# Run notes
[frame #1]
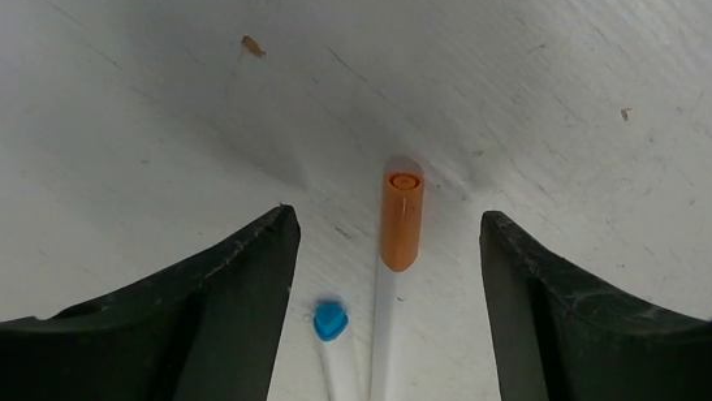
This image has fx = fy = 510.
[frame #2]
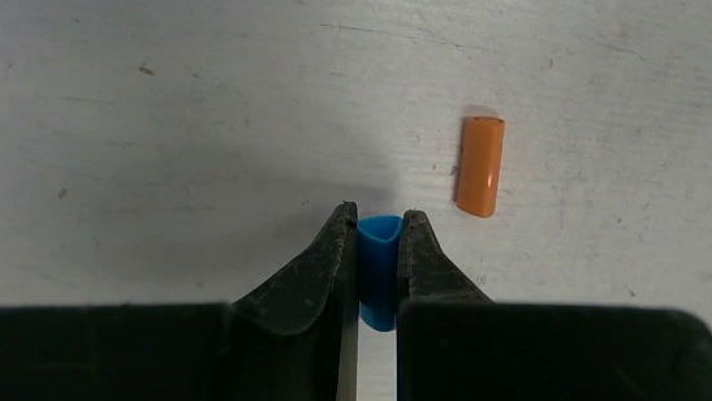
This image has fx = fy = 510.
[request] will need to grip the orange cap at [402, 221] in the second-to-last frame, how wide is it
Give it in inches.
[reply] 0.5 inches
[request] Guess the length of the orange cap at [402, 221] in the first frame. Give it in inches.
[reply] 1.3 inches
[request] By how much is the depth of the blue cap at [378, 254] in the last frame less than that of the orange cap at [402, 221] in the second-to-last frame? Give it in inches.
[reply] 1.2 inches
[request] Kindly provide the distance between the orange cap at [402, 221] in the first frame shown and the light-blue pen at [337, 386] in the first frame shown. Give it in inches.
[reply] 3.4 inches
